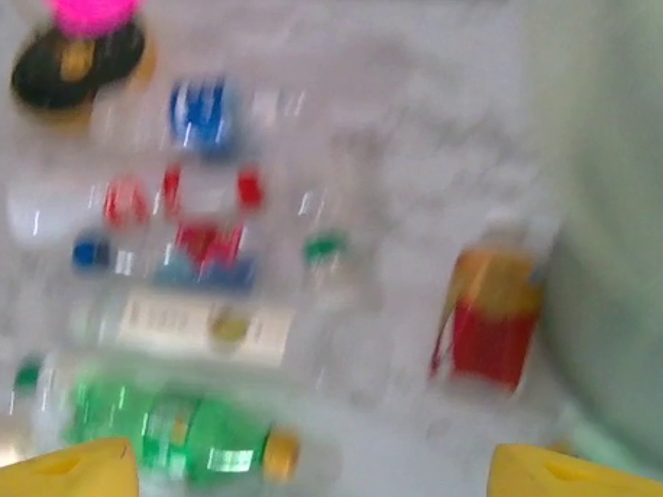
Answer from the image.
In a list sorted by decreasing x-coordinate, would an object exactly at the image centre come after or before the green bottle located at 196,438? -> Before
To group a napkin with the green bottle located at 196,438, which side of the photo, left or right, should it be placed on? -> Left
